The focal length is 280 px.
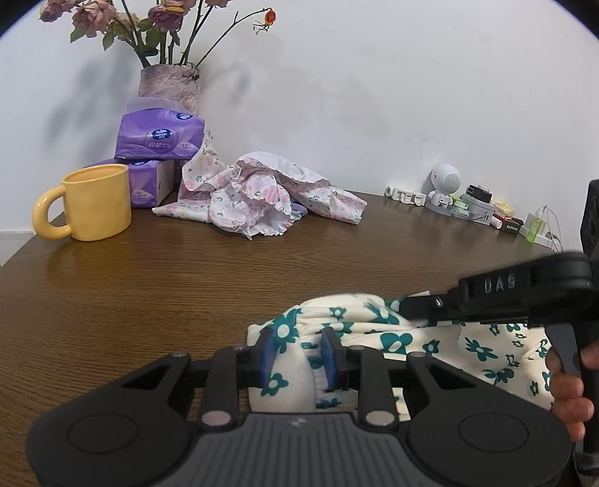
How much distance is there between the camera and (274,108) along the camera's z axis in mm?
538

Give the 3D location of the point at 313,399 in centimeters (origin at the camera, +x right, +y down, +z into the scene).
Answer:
(0.8, 6.8, 13.7)

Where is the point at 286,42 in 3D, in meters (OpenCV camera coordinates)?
(-0.027, -0.499, 0.455)

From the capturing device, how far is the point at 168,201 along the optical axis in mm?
405

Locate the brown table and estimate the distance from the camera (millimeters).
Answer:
(187,281), 241 millimeters

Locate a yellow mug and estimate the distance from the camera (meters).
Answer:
(97, 202), 0.255 meters

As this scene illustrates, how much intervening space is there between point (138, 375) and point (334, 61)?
0.67m

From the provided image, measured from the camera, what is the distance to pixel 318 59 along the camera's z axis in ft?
1.60

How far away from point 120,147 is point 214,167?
14.9cm

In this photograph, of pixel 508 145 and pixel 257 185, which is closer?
pixel 257 185

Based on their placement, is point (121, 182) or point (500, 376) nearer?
point (500, 376)

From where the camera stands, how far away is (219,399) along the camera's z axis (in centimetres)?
6.6

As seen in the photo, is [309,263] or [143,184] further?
[143,184]

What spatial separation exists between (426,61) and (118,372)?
2.704ft

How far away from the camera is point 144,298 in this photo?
209mm

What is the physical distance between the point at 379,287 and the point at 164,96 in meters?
0.47

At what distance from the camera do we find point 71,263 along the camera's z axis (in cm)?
22.7

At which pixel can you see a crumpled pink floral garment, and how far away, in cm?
(261, 198), 33.9 cm

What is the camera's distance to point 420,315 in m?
0.18

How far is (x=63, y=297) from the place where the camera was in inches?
7.23
